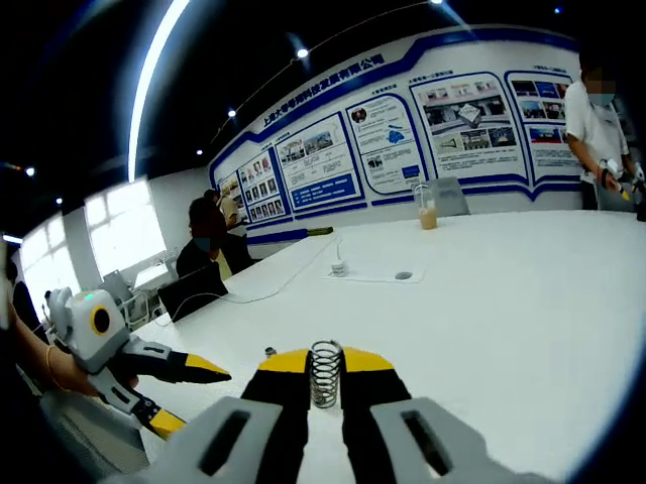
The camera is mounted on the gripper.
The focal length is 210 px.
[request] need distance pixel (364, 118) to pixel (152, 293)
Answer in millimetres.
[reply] 2991 mm.
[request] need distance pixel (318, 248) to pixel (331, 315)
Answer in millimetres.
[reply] 535 mm.
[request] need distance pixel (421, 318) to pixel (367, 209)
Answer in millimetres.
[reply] 2201 mm.
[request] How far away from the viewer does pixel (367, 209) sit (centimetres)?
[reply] 241 cm.
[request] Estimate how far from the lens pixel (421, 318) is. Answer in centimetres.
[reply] 31 cm.
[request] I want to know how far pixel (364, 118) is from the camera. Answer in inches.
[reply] 76 in.
